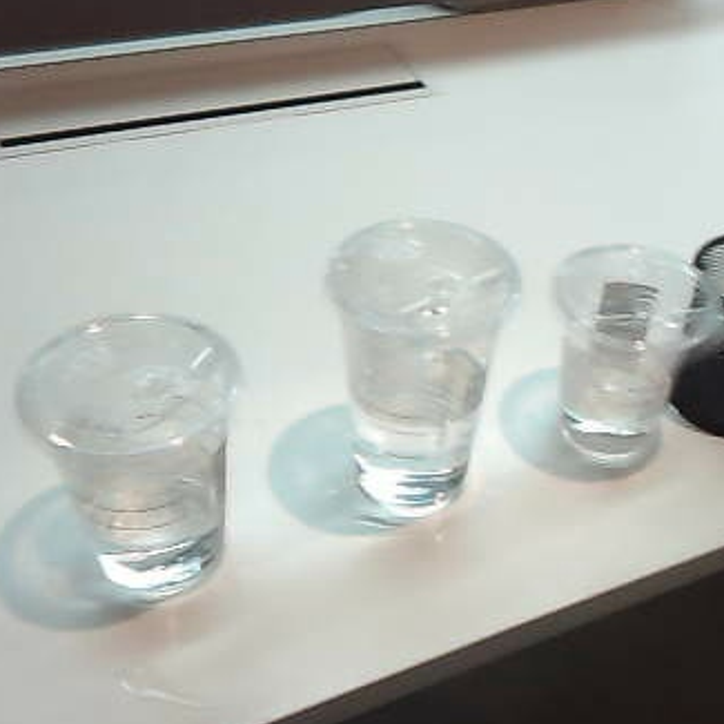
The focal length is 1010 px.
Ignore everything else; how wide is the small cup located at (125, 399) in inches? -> 3.3
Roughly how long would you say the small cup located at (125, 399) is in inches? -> 5.4
